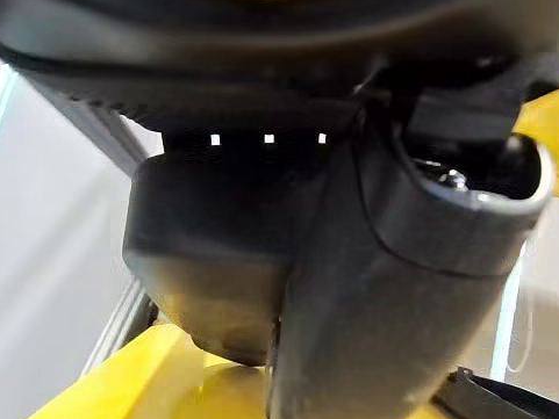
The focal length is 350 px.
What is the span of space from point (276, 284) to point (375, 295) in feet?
0.097

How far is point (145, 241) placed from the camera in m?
0.086

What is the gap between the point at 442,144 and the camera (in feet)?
0.206

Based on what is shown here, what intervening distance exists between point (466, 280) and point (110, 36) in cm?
7.0

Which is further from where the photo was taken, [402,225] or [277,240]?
[277,240]

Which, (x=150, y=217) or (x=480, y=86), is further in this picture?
(x=150, y=217)

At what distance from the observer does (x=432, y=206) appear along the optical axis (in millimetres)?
58

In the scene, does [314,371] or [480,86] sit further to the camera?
[314,371]

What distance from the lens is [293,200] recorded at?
0.085 meters

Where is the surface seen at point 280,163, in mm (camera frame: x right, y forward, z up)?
(0, 85, 11)

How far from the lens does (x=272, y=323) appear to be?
10.3 centimetres

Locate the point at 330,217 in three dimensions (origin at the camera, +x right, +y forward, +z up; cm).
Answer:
(1.1, 7.3, -0.2)

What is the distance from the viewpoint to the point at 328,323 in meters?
0.077

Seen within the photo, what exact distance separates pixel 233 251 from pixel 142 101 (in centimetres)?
3.9

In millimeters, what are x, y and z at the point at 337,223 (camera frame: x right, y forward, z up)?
(12, 72, -3)

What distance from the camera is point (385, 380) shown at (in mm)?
78

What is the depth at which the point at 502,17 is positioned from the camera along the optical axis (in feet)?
0.165

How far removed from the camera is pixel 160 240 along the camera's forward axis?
0.085 metres

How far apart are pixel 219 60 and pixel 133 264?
0.191 ft

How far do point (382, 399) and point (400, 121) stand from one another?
0.062 meters

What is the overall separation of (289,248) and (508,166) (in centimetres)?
4.7
